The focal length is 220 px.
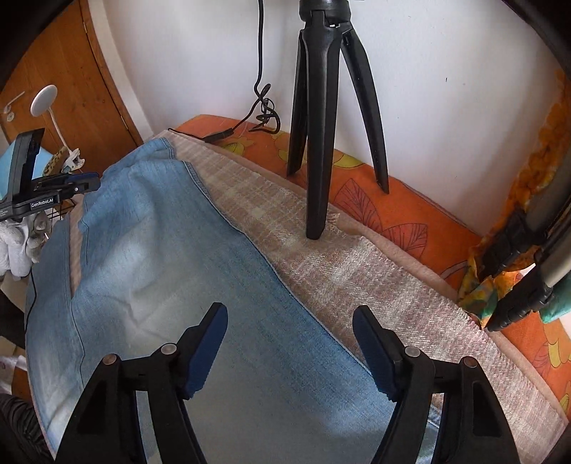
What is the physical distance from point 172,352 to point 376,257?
0.504ft

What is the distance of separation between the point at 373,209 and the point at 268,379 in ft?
0.55

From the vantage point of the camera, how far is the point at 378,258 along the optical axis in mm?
165

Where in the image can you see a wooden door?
(82, 82)

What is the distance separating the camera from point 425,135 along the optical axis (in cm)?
14.0

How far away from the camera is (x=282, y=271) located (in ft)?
0.56

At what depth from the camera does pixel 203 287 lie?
0.529 feet

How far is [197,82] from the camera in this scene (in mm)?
307

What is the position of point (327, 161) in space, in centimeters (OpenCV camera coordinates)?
(2.6, -5.6, 13.8)

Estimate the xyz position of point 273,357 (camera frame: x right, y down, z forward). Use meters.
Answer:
(-0.010, 0.072, 0.130)

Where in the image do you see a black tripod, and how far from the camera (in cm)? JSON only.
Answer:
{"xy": [321, 125], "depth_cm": 11.9}

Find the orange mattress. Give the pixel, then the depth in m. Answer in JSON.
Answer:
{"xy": [410, 214], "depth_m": 0.183}

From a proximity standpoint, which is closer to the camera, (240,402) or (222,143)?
(240,402)

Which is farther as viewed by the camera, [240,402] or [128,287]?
[128,287]

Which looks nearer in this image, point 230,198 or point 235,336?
point 235,336

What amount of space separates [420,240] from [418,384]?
0.491 feet

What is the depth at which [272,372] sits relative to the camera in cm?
12.5

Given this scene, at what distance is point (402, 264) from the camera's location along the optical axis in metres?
0.16

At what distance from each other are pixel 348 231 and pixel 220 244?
109 millimetres

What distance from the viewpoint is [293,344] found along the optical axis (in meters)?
0.13
